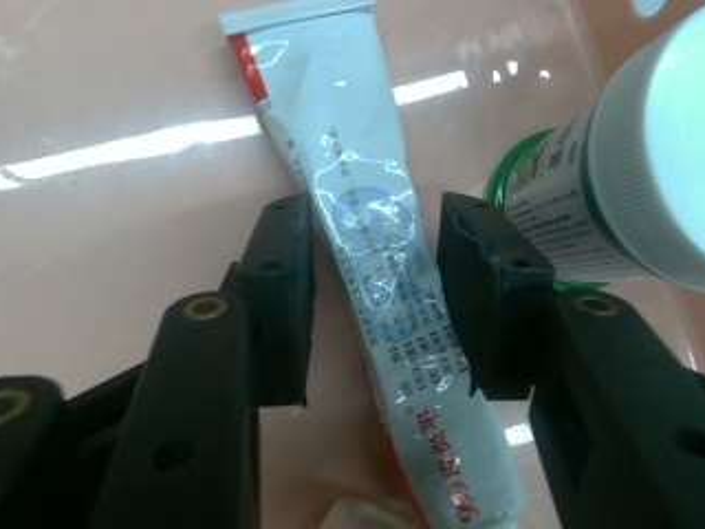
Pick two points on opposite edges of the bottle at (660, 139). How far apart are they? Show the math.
Real size ≈ 3.3 cm
Edges: (660, 38), (660, 276)
Size in pixels = 276 − 38 = 238 px
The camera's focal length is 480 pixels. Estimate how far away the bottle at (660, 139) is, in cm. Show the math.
Distance = focal length × real size / size in pixels = 480 × 3.3 / 238 = 6.7 cm
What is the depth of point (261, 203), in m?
0.109
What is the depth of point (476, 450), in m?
0.086
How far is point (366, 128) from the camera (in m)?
0.094
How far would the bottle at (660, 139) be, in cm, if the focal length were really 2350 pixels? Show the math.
Distance = focal length × real size / size in pixels = 2350 × 3.3 / 238 = 32.6 cm
